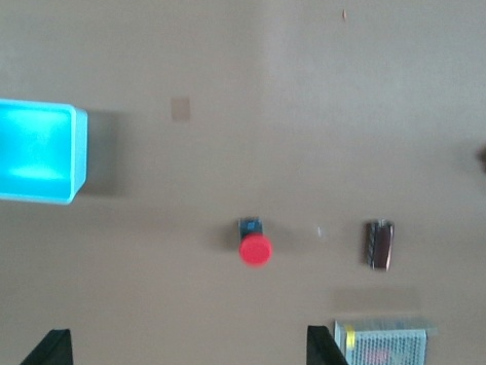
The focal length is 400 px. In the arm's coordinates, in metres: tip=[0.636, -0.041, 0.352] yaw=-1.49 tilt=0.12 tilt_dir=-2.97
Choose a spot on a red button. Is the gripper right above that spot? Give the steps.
Red button: at (256, 249)
Spot straight below the gripper: (205, 176)
Gap right in the picture ≈ 0.059 m
Gap up in the picture ≈ -0.078 m
Picture right, in the arm's axes = (cos(yaw), sin(yaw)) = (cos(-1.49), sin(-1.49)) = (0.081, -0.997)
Picture up, in the arm's axes = (-sin(yaw), cos(yaw)) = (0.997, 0.081)
Move = gap right · picture right + gap up · picture up = 0.059 · (0.081, -0.997) + (-0.078) · (0.997, 0.081) = (-0.073, -0.065) m
Target = tip + move = (0.636, -0.041) + (-0.073, -0.065) = (0.563, -0.106) m
Distance to move = √((-0.073)² + (-0.065)²) = 0.098 m
Lined up (within 0.02 m)? 0.098 ≥ 0.02, so no
